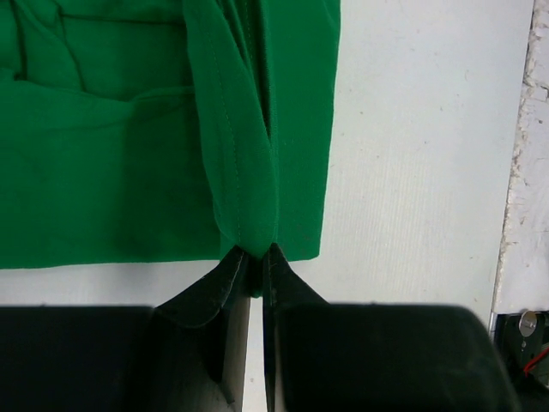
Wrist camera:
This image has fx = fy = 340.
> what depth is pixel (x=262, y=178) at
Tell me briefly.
About 14.8 cm from the camera.
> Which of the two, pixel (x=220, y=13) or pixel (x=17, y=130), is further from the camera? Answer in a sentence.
That's pixel (x=17, y=130).
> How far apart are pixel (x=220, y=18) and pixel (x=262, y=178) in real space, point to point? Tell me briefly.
Roughly 6.8 cm.
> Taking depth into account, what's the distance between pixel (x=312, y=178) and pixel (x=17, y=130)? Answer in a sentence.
It's about 18.4 cm.
